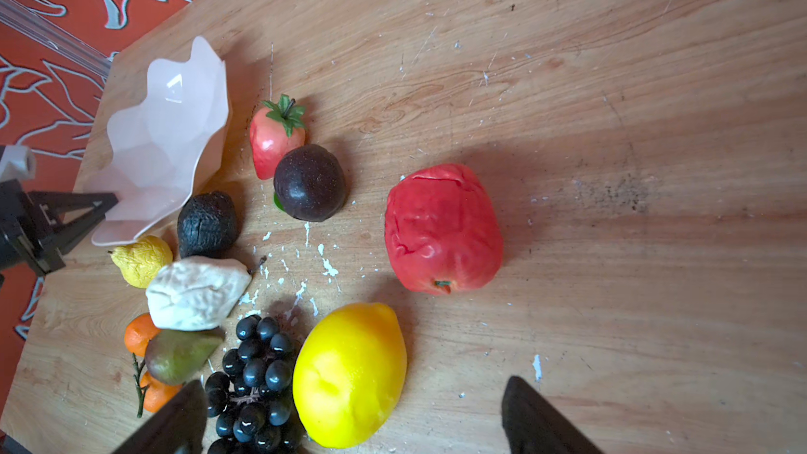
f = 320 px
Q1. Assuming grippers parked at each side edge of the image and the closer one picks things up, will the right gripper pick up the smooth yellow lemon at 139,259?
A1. no

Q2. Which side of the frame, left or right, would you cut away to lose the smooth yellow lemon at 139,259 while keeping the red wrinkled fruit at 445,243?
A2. left

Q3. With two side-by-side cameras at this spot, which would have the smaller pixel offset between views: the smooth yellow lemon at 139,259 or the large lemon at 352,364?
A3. the smooth yellow lemon

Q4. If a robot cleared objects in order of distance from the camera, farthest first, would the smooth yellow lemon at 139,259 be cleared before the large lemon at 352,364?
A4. yes

